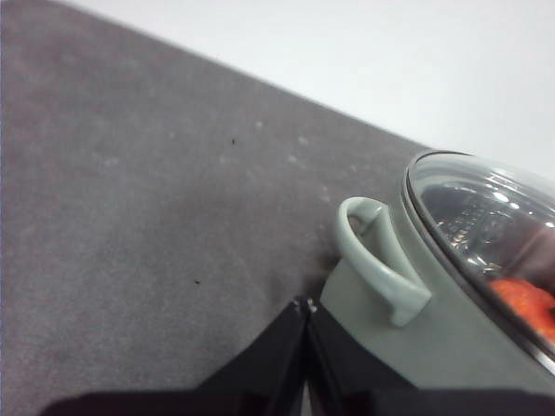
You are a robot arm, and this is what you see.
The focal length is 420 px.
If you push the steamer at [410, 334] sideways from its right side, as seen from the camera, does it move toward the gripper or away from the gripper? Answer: Toward the gripper.
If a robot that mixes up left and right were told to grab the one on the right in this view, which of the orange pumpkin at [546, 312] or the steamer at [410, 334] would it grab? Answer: The steamer.
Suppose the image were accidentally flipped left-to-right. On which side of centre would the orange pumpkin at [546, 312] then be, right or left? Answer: Left.
